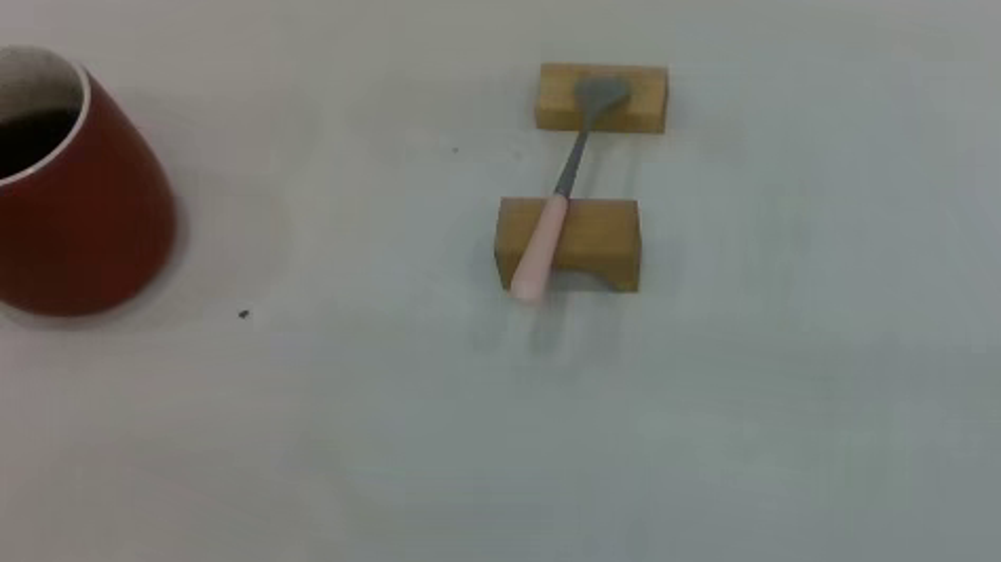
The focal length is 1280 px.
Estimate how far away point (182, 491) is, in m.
0.529
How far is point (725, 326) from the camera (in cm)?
56.7
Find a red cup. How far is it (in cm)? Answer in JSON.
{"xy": [74, 203], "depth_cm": 52.3}
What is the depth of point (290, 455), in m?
0.537
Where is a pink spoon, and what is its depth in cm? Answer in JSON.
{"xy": [545, 244], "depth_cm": 55.5}
